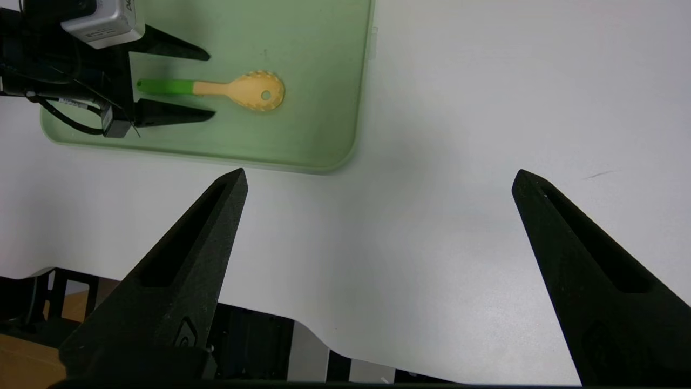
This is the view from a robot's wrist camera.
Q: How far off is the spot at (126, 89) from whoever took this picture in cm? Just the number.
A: 28.1
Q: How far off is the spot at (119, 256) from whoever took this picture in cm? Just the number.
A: 38.6
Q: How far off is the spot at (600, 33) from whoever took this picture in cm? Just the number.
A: 28.6
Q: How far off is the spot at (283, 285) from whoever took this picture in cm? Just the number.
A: 34.0
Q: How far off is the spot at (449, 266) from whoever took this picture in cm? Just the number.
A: 30.5
